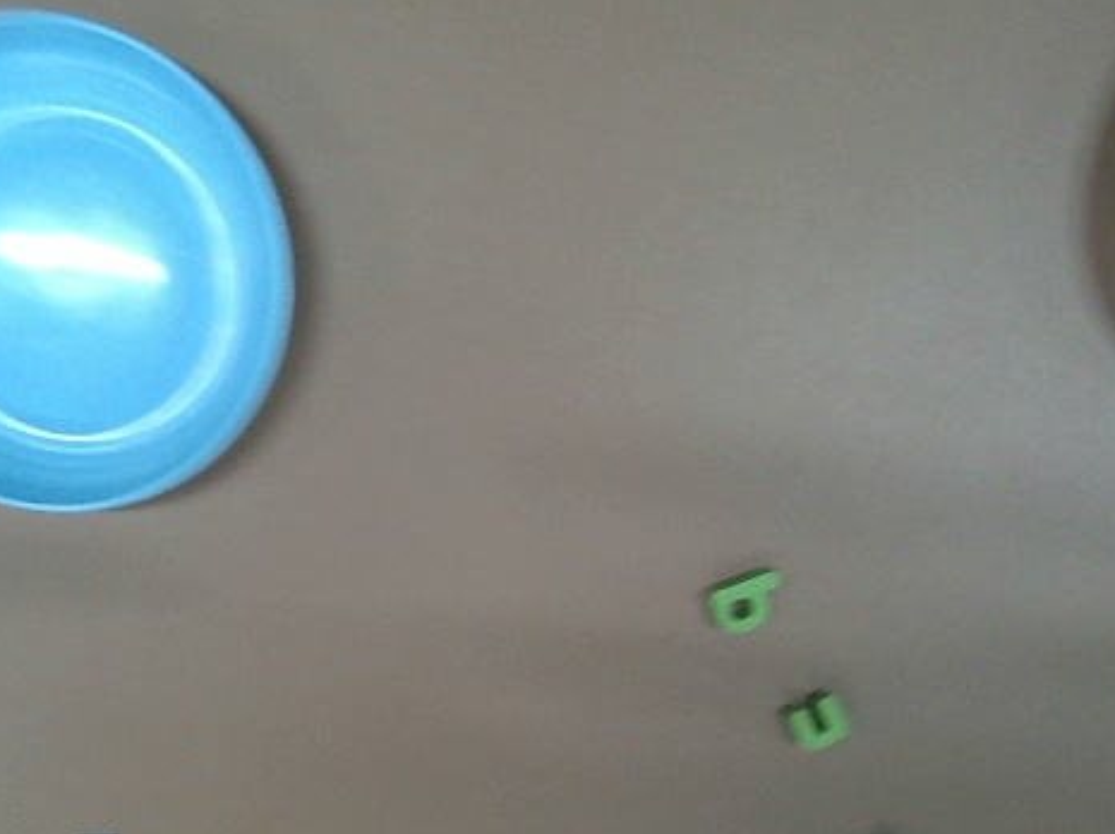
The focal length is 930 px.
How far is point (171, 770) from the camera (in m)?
0.453
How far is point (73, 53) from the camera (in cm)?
37.3
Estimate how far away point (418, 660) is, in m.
0.445
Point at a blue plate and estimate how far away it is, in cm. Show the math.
Position in the image: (46, 255)
Edges: (43, 13), (43, 506)
Size in the image = 506 - 13 = 493 px
Real size ≈ 20.0 cm
Distance = focal length · real size / size in the image = 930 · 20.0 / 493 = 37.7 cm
